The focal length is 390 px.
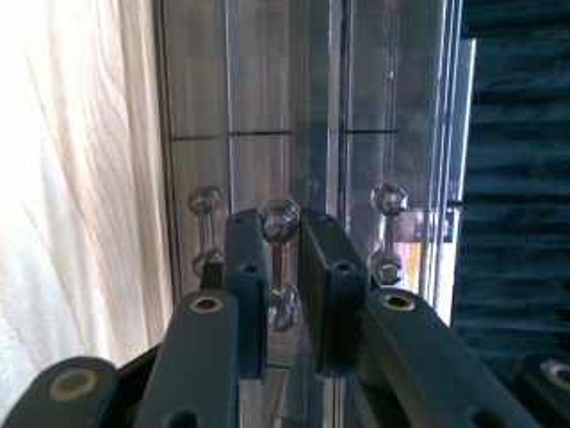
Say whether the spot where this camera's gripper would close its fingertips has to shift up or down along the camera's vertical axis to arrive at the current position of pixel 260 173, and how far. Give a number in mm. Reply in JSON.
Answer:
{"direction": "up", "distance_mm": 21}

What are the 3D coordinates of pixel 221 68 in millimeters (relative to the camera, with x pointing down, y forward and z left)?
(-53, 140, 23)

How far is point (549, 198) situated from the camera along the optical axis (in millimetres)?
1848

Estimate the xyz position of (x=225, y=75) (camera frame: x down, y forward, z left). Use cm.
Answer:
(-5.1, 14.1, 2.2)

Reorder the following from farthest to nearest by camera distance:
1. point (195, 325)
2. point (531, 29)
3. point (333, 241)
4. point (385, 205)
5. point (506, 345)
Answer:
point (506, 345)
point (531, 29)
point (385, 205)
point (333, 241)
point (195, 325)

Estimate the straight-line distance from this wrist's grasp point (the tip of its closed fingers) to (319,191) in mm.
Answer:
31

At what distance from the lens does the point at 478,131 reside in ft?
5.872

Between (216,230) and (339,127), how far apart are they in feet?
0.192

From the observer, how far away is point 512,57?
67.23 inches

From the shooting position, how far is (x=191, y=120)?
0.145 meters

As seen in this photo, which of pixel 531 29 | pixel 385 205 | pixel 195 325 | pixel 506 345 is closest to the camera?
pixel 195 325

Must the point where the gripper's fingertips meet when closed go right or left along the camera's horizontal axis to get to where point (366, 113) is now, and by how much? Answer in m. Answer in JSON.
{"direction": "right", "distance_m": 0.031}

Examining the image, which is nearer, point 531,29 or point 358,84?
point 358,84

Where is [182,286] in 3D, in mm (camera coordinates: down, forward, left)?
(30, 160, 43)

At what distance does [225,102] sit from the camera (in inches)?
5.62

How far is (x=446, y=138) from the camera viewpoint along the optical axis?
0.130m

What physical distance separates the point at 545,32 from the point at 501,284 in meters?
1.126

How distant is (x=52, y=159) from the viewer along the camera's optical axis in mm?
92

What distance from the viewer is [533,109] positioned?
1.752 m

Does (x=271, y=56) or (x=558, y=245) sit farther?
(x=558, y=245)

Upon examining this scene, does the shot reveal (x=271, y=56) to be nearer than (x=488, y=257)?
Yes

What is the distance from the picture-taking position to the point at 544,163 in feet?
5.932

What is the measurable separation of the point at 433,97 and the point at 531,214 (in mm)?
2049

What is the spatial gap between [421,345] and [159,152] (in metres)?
0.121

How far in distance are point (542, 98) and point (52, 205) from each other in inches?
81.09

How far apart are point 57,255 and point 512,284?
2235 millimetres

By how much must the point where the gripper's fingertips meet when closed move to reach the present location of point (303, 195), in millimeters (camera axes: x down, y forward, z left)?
(-13, 25, -9)
